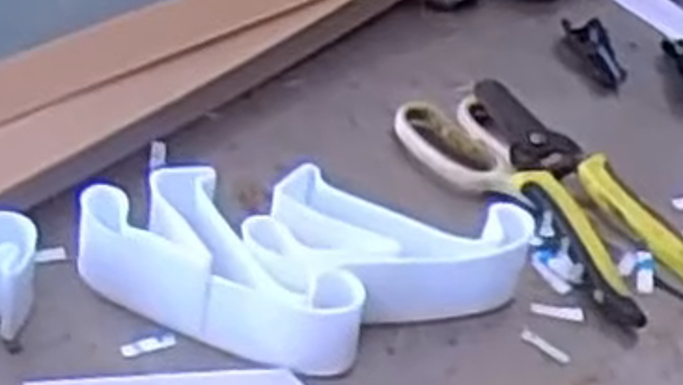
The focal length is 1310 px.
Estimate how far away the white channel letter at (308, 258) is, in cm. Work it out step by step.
Opposite edges: (78, 212), (512, 298)
Physical size ≈ 20.8 cm
Size in pixels = √((512 - 78)² + (298 - 212)²) = 442 px
Depth = focal length · physical size / size in pixels = 1310 · 20.8 / 442 = 61.6 cm
